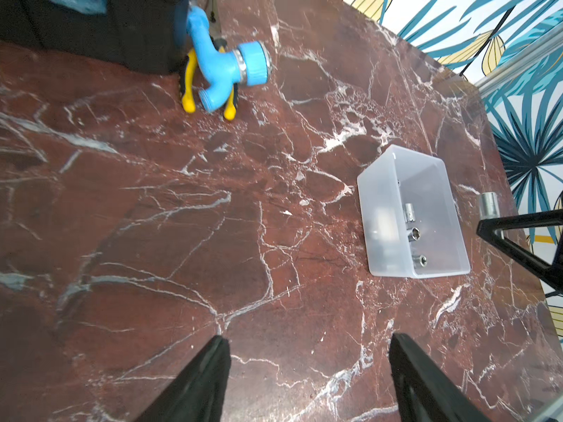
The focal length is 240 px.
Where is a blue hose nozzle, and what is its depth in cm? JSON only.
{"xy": [228, 66], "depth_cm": 23.6}
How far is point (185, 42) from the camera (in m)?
0.228
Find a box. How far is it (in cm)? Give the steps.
Location: (374, 204)
Edges: (362, 218), (455, 205)
Size in pixels = sqrt((455 - 362)^2 + (218 - 205)^2) = 94 px
True size ≈ 12.6 cm
Depth = focal length * true size / size in pixels = 240 * 12.6 / 94 = 32.2 cm
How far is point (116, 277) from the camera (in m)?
0.180
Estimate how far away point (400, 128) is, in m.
0.430
